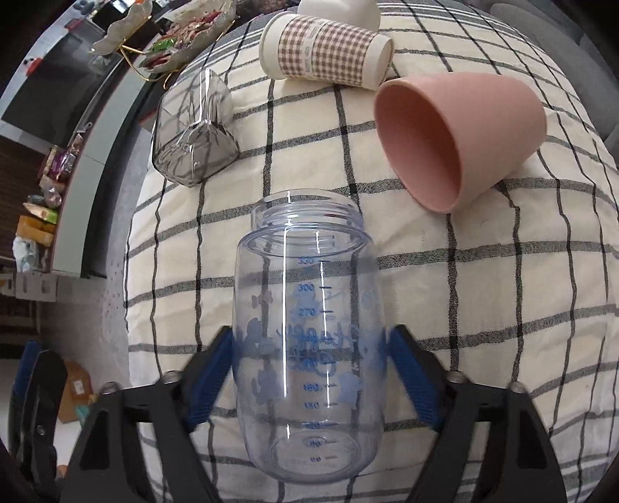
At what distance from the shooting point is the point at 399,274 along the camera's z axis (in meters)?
0.129

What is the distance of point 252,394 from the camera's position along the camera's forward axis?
0.287 ft

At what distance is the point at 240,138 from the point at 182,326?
0.163 meters

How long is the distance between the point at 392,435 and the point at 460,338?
73 millimetres

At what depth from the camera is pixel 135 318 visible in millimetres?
188

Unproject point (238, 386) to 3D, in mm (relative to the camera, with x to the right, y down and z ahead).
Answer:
(-34, 55, 95)

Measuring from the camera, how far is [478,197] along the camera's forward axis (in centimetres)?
11.9

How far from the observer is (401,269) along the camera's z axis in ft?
0.425

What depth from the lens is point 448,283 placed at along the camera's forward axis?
0.396ft

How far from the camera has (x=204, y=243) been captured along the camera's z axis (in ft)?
0.557

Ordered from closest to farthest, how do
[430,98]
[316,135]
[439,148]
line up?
1. [430,98]
2. [439,148]
3. [316,135]

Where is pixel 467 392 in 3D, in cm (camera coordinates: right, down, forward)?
(5.4, 4.4, 6.1)

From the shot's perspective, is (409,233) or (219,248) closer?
(409,233)

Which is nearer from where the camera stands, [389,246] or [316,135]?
[389,246]

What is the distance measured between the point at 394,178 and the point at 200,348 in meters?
0.183

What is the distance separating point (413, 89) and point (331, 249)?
7.7 centimetres

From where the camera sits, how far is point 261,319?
0.302ft
